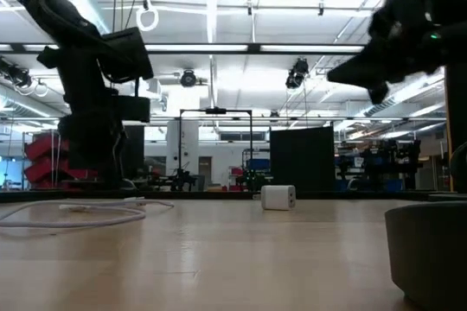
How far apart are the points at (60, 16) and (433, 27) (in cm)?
50.6
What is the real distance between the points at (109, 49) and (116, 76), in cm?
3.8
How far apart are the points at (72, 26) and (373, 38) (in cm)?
41.5
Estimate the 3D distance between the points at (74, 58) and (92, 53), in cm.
3.1
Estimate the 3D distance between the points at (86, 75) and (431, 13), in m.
0.50
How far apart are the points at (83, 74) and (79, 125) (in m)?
0.11
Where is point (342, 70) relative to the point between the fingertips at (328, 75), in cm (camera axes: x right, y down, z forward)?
1.6, -0.4, -1.4
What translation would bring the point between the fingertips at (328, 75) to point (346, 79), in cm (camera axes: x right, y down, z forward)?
2.4, 0.7, -0.8
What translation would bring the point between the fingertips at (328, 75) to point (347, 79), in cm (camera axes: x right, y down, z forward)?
2.5, 0.9, -0.8
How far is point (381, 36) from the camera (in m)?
0.43
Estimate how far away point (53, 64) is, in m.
0.42
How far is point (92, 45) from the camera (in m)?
0.42
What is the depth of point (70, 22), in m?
0.39
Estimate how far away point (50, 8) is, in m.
0.39
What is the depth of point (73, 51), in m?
0.39
